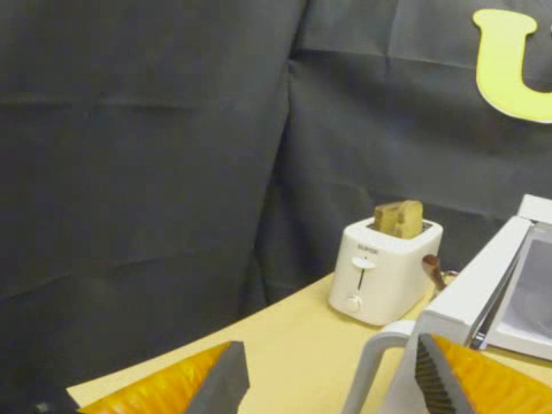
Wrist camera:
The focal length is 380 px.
Give a pixel on the white toaster, and its distance along the optical axis in mm. (382, 267), 572 mm
The spot at (223, 288) — depth? A rough figure will do. Answer in a sentence. It's roughly 1051 mm from the lens.
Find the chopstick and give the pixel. There isn't a chopstick in this view.
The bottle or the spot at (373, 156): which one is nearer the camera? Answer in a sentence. I can't find the bottle in this picture.
